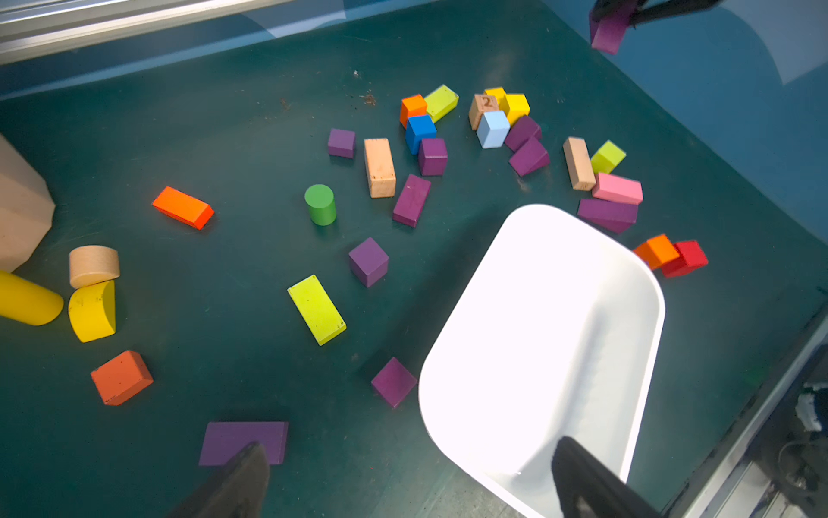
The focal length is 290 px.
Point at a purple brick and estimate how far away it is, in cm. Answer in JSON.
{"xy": [395, 382], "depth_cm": 24.6}
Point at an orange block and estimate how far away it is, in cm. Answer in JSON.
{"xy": [179, 206], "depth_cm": 29.8}
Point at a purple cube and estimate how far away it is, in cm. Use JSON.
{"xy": [369, 260], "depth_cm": 28.4}
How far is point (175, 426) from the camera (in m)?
0.24
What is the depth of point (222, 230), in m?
0.31
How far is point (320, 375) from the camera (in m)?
0.27
